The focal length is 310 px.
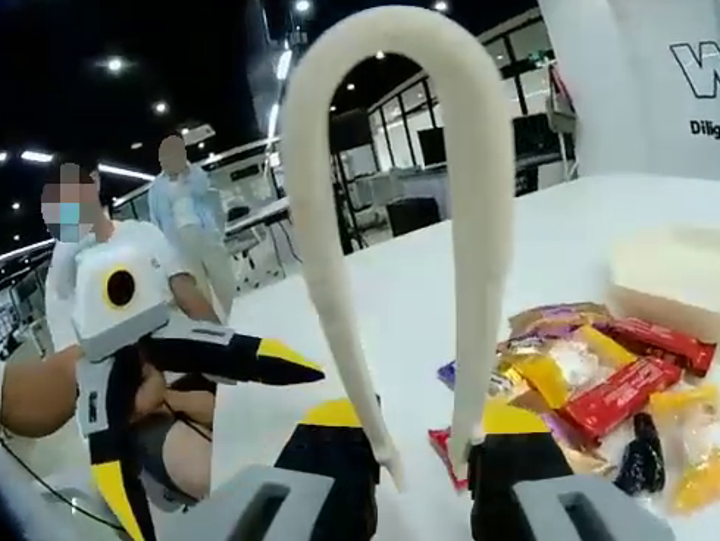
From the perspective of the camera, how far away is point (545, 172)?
6.875ft

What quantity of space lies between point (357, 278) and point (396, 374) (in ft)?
0.806

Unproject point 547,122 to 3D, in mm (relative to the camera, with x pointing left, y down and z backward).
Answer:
(-1617, -1331, -2155)

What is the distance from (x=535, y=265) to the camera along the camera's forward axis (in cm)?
32.9

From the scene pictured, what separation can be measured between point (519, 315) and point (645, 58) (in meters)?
2.732

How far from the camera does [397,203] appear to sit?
8.468 feet

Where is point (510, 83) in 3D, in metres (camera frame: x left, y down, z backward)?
(-1.718, -2.280, -2.903)

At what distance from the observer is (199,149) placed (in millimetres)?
4793

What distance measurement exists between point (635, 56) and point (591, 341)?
8.821ft

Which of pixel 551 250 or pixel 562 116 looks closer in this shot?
pixel 551 250

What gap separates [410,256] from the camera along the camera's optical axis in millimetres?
495

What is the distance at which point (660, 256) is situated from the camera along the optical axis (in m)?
0.219

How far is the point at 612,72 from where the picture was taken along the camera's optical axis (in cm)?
137.6

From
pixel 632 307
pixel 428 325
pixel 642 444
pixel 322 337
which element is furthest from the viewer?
pixel 322 337

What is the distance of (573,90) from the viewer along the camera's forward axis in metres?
1.755

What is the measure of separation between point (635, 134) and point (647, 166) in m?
0.269

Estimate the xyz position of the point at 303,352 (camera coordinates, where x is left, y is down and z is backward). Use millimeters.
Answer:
(59, 82, -305)

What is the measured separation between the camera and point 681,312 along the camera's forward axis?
0.401 feet

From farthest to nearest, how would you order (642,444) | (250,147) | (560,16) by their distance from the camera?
(250,147) > (560,16) > (642,444)

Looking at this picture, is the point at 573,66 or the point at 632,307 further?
the point at 573,66

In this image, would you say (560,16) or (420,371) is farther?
(560,16)

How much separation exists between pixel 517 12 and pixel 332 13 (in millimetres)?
2084

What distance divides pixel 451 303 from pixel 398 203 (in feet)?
7.702
